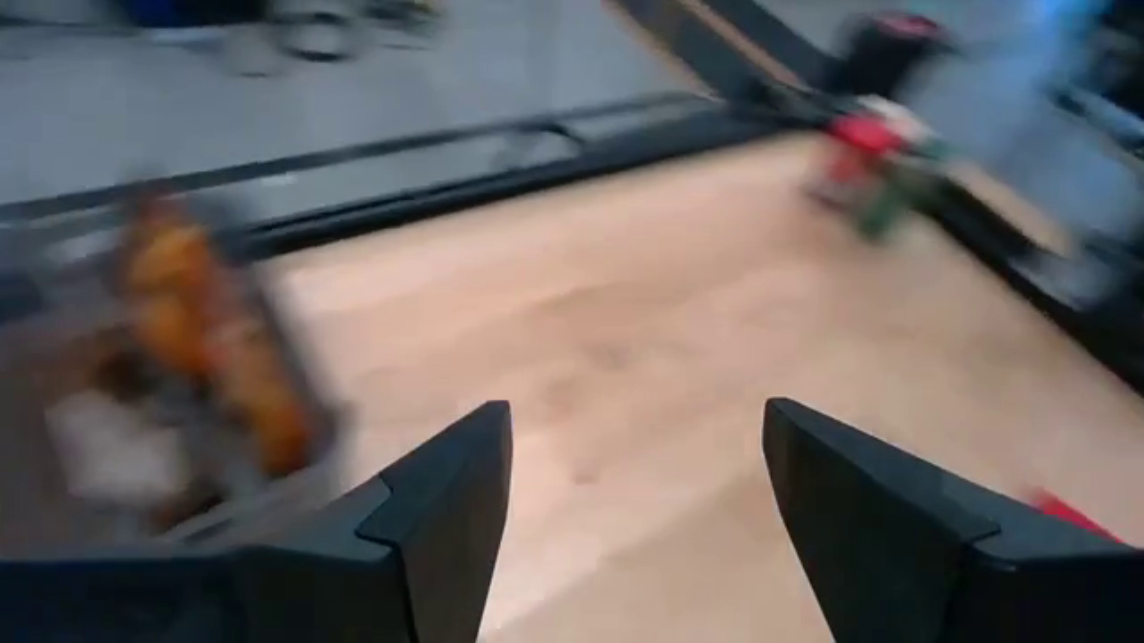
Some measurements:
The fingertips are ten inches off the tabletop.
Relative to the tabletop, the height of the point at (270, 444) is two inches.
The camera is fourteen inches above the tabletop.
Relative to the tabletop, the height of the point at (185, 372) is one inch.
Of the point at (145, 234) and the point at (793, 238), the point at (145, 234) is higher.
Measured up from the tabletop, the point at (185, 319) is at two inches.
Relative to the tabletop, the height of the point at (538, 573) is zero inches.
